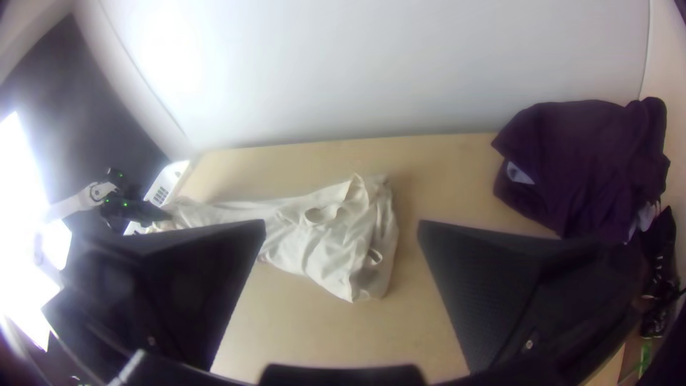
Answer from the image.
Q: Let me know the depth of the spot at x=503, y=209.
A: The camera sees the spot at x=503, y=209 at a depth of 33.7 centimetres.
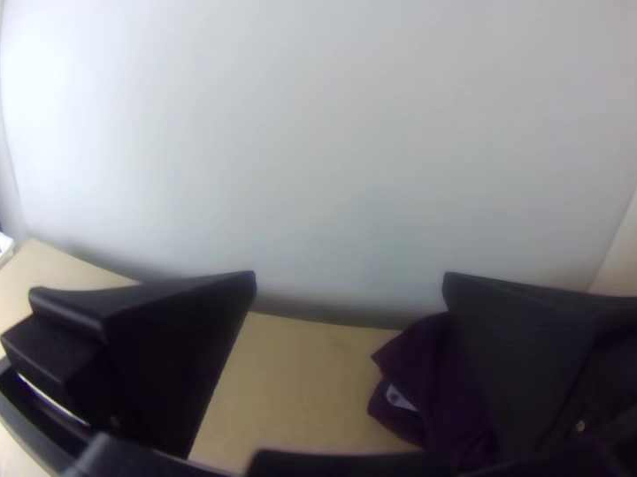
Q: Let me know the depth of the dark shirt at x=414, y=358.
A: The camera sees the dark shirt at x=414, y=358 at a depth of 32.2 centimetres.
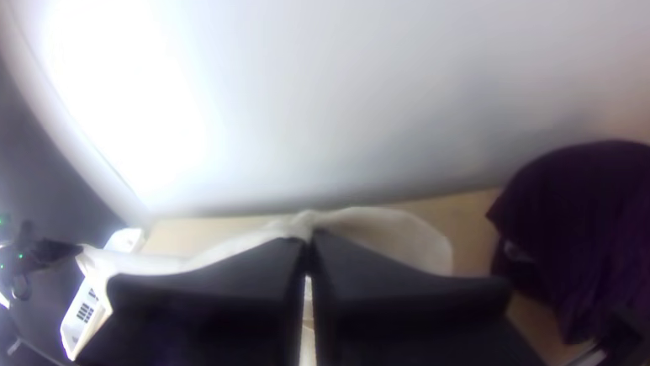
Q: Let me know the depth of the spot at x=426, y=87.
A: The camera sees the spot at x=426, y=87 at a depth of 46.3 centimetres.
